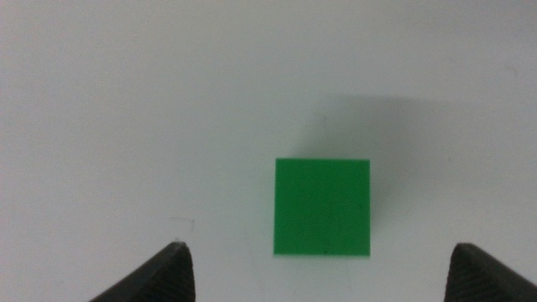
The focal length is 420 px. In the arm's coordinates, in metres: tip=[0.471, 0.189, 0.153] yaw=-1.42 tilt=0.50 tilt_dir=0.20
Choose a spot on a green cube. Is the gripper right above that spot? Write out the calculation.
Green cube: pixel (322, 207)
Going straight down, the gripper lands at: (314, 253)
Gap right in the image ≈ 0.005 m
Gap up in the image ≈ 0.024 m
Image right, in the arm's axes = (cos(yaw), sin(yaw)) = (cos(-1.42), sin(-1.42)) = (0.150, -0.989)
Image up, in the arm's axes = (-sin(yaw), cos(yaw)) = (0.989, 0.150)
Move = gap right × image right + gap up × image up = 0.005 × (0.150, -0.989) + 0.024 × (0.989, 0.150) = (0.024, -0.001) m
Target = tip + move = (0.471, 0.189) + (0.024, -0.001) = (0.495, 0.188) m
Length of the move = √(0.024² + (-0.001)²) = 0.024 m
Lined up (within 0.02 m)? 0.024 ≥ 0.02, so no
